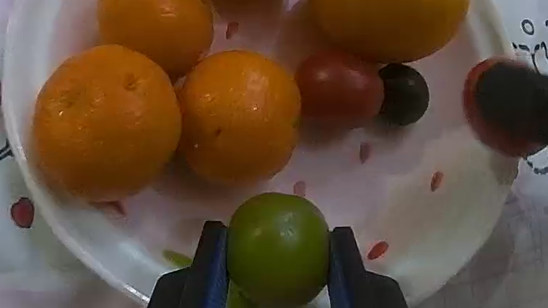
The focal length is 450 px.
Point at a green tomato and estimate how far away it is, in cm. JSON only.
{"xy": [279, 237], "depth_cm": 11.2}
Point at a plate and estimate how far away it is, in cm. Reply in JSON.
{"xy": [423, 192], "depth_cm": 16.5}
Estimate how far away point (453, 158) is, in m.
0.169
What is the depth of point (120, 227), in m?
0.130
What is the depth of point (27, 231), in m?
0.131
